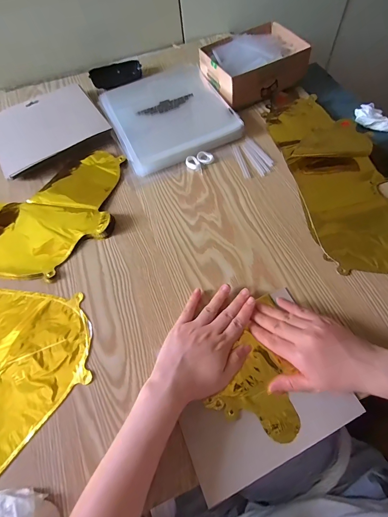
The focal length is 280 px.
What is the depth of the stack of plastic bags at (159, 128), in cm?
53.9
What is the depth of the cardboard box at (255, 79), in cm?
56.5
